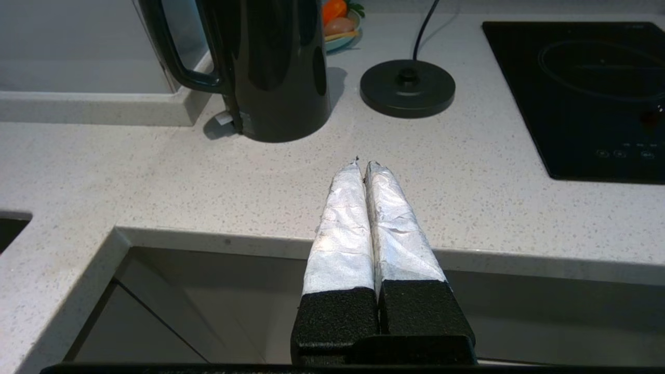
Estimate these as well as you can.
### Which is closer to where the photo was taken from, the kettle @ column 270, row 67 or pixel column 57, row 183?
The kettle @ column 270, row 67

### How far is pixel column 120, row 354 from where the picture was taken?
0.399 m

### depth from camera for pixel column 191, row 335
0.554 m

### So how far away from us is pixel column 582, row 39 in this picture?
0.605 m

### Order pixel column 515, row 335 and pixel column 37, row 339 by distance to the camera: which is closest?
Pixel column 37, row 339

